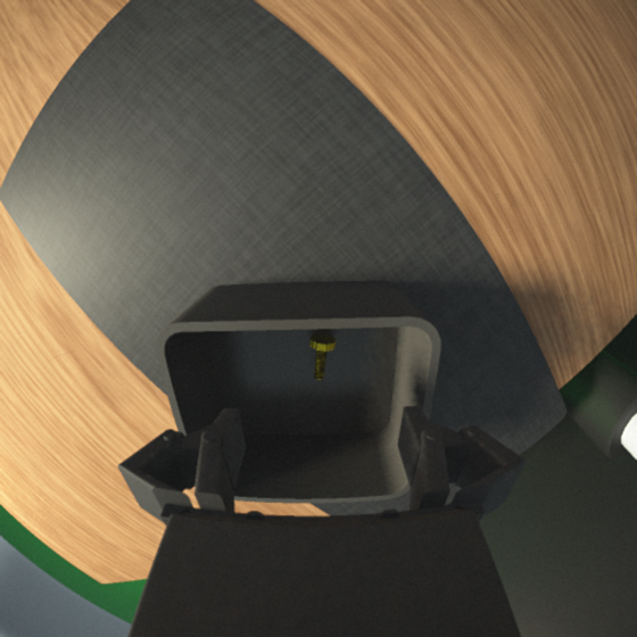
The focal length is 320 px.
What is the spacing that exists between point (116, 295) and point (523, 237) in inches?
10.18

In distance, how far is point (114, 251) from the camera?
0.555 feet

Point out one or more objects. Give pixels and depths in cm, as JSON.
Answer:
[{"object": "bin", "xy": [281, 391], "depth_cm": 19.8}, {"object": "bolt", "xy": [321, 346], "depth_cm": 17.2}]

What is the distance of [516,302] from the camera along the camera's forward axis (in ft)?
0.594

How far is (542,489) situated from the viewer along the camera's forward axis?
41.8 centimetres

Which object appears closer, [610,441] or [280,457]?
[280,457]

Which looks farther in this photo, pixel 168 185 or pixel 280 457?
pixel 280 457

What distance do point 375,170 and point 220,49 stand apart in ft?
0.374

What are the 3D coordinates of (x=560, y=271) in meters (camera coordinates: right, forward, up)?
(0.163, 0.174, 0.032)

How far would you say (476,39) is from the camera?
12.4cm

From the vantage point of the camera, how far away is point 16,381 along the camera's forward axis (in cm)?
20.6

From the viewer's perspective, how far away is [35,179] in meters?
0.148

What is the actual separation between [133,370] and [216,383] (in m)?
0.065

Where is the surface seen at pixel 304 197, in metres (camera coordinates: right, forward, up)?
(-0.007, 0.161, 0.064)

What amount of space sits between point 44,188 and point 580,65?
38.1cm

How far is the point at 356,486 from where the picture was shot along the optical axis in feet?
0.542

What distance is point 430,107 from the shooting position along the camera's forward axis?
143mm

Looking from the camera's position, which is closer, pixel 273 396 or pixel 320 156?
pixel 320 156
